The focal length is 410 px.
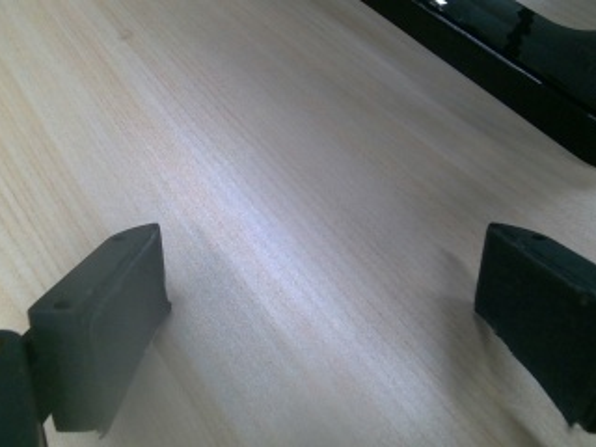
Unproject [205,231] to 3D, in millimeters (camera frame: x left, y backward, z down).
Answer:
(26, -112, 2)

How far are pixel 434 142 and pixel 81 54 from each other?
0.13 meters

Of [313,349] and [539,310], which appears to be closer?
[539,310]

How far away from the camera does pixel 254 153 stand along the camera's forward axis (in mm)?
125

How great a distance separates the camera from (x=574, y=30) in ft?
0.43

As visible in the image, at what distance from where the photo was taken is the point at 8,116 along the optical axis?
0.433 ft

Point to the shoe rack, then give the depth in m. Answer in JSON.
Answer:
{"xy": [542, 56], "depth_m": 0.127}

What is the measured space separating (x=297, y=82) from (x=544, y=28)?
0.268 feet

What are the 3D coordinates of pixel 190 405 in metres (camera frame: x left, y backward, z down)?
(0.024, -0.091, 0.041)

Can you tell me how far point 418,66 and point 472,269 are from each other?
0.08m

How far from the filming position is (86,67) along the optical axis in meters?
0.14

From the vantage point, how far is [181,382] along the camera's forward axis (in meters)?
0.09

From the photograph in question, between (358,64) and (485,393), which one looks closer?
(485,393)

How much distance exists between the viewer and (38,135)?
5.05 inches

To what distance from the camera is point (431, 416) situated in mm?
90

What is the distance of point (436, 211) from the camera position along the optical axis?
0.379ft

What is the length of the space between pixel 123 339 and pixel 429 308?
71 millimetres

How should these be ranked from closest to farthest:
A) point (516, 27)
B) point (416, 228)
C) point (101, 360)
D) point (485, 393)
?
point (101, 360), point (485, 393), point (416, 228), point (516, 27)
